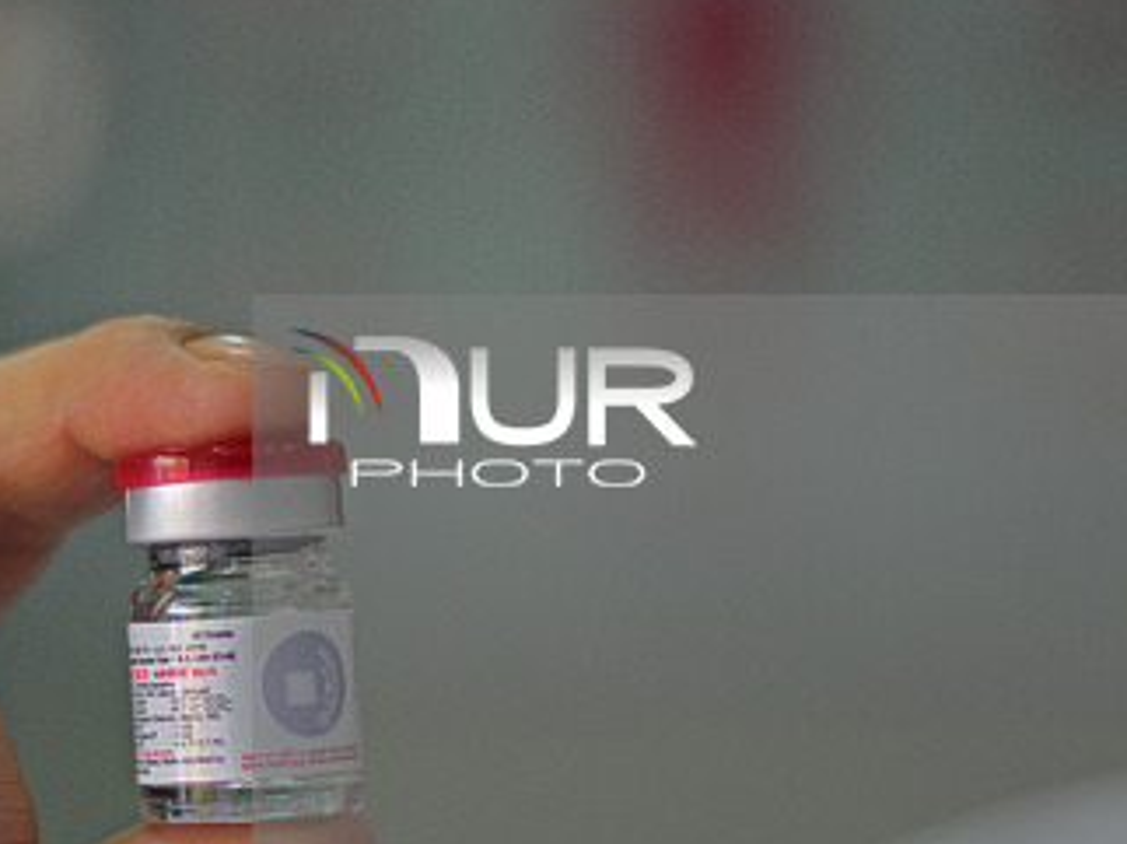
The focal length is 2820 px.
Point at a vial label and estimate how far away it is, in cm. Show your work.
Location: (246, 698)
Opposite edges: (134, 705), (351, 688)
Apparent span = sqrt((351 - 134)^2 + (705 - 688)^2) = 218 px
Physical span ≈ 2.1 cm
Depth = focal length * physical span / apparent span = 2820 * 2.1 / 218 = 27.2 cm
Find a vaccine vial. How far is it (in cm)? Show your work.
Location: (239, 635)
Opposite edges: (232, 443), (253, 821)
Apparent span = sqrt((253 - 232)^2 + (821 - 443)^2) = 379 px
Physical span ≈ 3.6 cm
Depth = focal length * physical span / apparent span = 2820 * 3.6 / 379 = 26.8 cm
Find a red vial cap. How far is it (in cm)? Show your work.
Location: (229, 464)
Opposite edges: (110, 471), (344, 453)
Apparent span = sqrt((344 - 110)^2 + (471 - 453)^2) = 235 px
Physical span ≈ 2.3 cm
Depth = focal length * physical span / apparent span = 2820 * 2.3 / 235 = 27.6 cm
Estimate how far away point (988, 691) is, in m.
0.339
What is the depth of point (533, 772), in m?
0.338
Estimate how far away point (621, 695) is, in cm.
34.8
